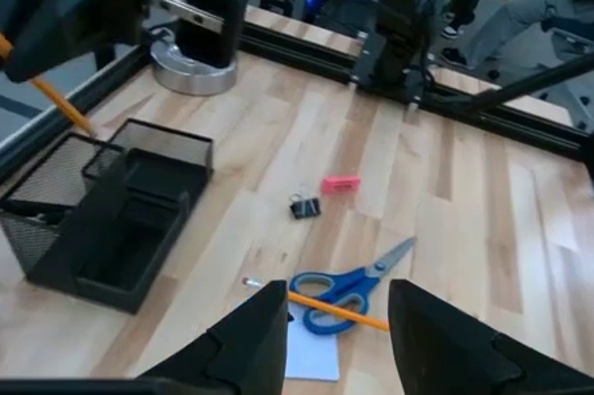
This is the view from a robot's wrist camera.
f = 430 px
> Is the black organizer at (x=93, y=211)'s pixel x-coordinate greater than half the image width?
no
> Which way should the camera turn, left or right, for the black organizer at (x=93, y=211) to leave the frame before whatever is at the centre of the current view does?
right
